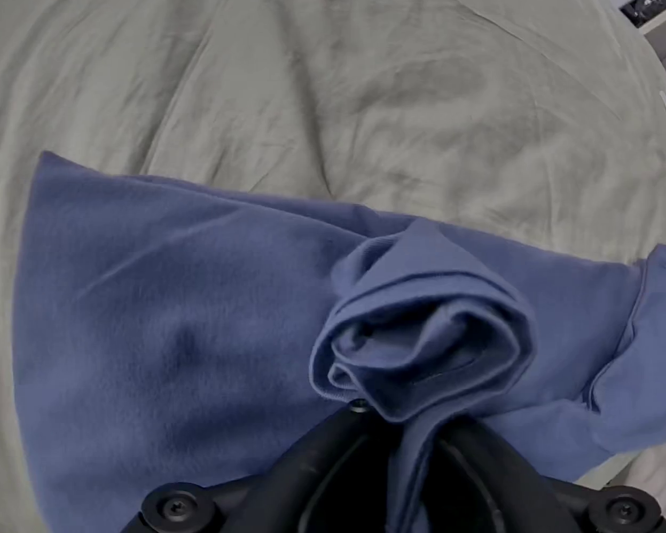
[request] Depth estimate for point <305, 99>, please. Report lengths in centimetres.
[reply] around 12.0 centimetres
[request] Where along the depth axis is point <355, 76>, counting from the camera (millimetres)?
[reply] around 123 millimetres
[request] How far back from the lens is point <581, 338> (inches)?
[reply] around 4.5 inches
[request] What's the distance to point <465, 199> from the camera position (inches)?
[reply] around 5.2 inches
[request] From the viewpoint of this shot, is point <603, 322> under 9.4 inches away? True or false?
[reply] true
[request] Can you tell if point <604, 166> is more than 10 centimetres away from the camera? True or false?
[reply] true
